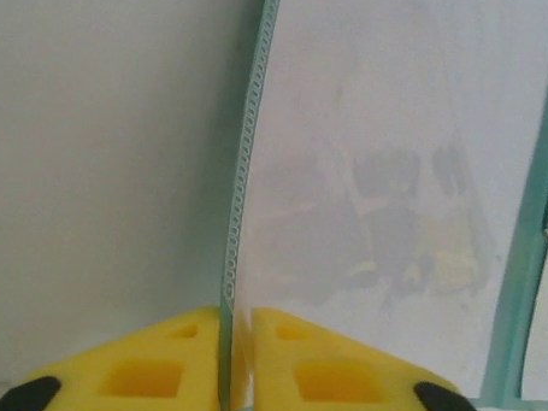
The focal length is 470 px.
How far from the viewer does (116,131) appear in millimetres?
93

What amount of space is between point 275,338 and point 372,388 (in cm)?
1.8

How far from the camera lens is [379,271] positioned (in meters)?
0.178

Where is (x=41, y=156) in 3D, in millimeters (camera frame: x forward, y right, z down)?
(83, -43, -9)

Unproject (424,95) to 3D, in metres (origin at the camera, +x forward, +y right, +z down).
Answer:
(0.185, 0.058, -0.042)

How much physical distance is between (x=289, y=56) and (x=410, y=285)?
11.1 cm

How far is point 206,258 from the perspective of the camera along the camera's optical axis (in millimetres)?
115

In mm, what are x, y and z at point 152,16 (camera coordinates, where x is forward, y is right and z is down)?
(95, -26, -40)

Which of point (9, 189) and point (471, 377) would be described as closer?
point (9, 189)

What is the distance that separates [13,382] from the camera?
0.085m

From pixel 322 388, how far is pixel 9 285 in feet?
0.189

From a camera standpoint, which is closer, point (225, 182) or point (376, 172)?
point (225, 182)

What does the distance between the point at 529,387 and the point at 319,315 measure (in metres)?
0.245

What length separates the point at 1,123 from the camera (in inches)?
3.05

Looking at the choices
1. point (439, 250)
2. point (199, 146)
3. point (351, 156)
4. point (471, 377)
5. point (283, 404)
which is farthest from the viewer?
point (471, 377)

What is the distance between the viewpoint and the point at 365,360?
72mm

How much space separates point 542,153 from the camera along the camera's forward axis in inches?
11.13

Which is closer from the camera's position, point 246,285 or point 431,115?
point 246,285

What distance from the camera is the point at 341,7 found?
0.470 ft

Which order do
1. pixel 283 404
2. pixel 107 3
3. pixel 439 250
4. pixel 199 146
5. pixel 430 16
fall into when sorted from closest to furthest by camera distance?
1. pixel 283 404
2. pixel 107 3
3. pixel 199 146
4. pixel 430 16
5. pixel 439 250

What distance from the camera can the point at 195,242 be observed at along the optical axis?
0.112 m

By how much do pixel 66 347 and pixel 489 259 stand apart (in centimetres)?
21.9

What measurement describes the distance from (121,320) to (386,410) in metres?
0.061
